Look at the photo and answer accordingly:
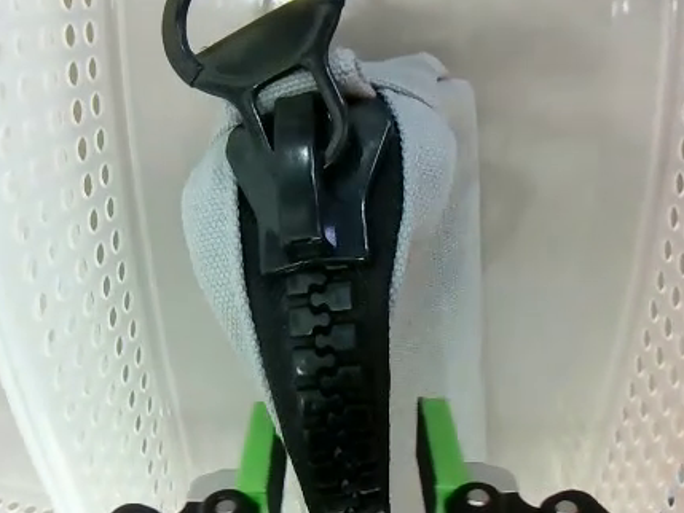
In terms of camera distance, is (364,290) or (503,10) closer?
(364,290)

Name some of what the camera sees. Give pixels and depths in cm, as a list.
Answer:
- zip (313, 341): 11.1 cm

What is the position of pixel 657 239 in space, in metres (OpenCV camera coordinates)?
(0.112, -0.007, 0.185)

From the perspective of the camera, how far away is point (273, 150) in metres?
0.104

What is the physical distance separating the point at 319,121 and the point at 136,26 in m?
0.105

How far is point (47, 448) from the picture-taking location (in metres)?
0.159

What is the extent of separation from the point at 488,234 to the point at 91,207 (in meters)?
0.133

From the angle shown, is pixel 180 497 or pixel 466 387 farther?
pixel 180 497

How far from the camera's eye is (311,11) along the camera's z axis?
102mm

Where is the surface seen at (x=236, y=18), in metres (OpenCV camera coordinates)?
(-0.033, -0.074, 0.168)

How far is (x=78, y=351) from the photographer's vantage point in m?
0.172

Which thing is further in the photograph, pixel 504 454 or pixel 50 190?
pixel 504 454

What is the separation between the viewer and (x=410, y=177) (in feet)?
0.377

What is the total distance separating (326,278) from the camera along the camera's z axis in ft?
0.353

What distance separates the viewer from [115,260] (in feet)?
0.632

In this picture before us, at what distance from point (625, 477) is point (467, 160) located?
0.144 metres

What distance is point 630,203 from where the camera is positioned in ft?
0.611

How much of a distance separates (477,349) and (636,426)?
7.4 centimetres
